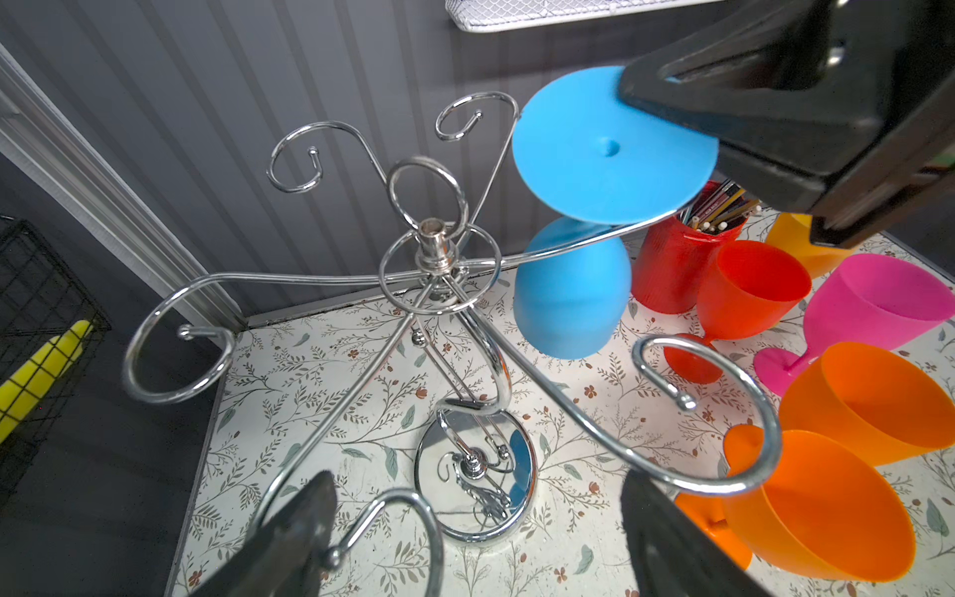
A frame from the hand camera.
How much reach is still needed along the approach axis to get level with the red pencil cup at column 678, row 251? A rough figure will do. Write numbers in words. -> thirty-five centimetres
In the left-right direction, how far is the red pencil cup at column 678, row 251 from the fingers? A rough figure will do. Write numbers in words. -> twenty-six centimetres to the right
